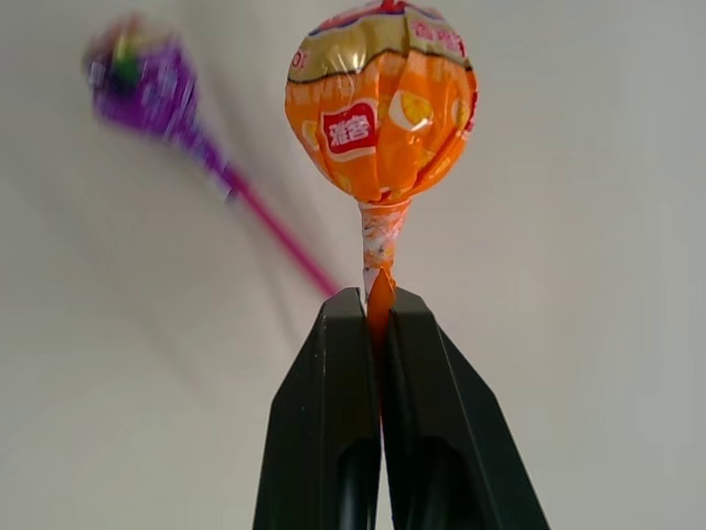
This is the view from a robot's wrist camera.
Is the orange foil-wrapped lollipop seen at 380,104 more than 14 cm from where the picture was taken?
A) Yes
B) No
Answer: B
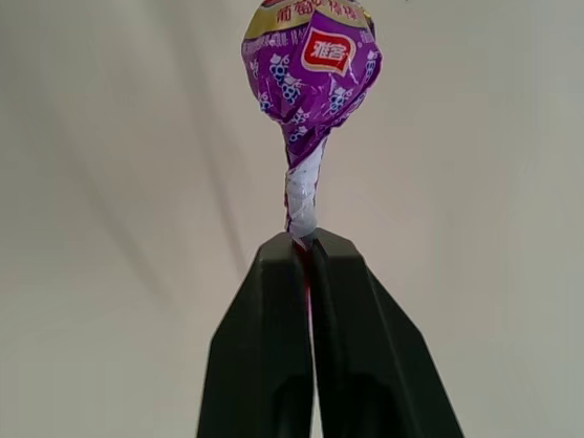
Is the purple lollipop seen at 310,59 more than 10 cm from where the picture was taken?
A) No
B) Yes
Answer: A
